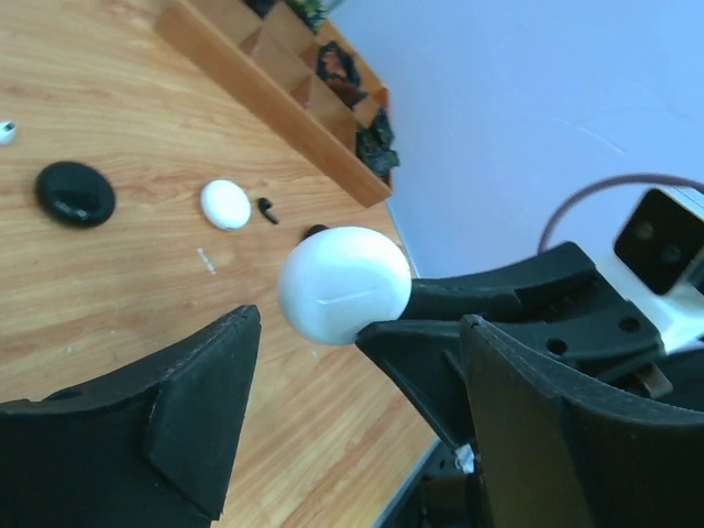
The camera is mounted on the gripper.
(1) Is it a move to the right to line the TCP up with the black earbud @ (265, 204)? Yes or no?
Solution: No
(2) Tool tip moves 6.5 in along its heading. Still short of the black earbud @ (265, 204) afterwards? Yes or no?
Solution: Yes
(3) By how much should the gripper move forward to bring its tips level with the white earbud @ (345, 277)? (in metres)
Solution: 0.010 m
